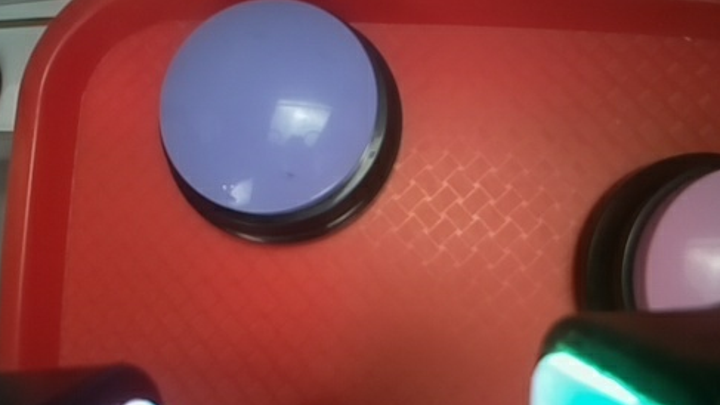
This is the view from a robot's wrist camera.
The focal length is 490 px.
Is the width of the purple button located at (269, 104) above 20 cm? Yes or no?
No.
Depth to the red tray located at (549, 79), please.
18.4 cm.
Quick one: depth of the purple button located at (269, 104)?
15.8 cm.
